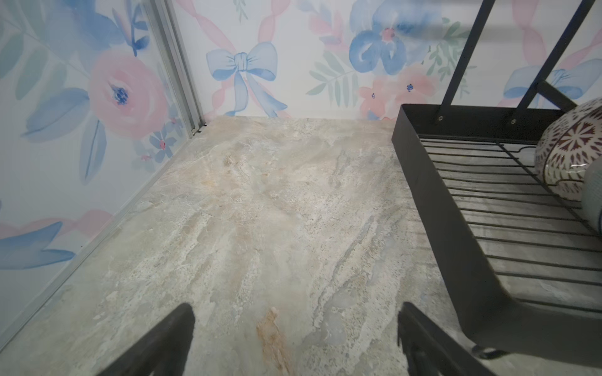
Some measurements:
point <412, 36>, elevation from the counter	5.2 inches
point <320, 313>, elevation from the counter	0.0 inches
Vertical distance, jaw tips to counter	3.2 inches
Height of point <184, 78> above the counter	2.9 inches
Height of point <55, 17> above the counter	6.7 inches
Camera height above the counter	7.2 inches
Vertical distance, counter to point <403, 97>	1.5 inches
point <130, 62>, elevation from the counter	4.5 inches
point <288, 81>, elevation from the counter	2.5 inches
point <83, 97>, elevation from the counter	3.8 inches
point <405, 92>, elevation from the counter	1.8 inches
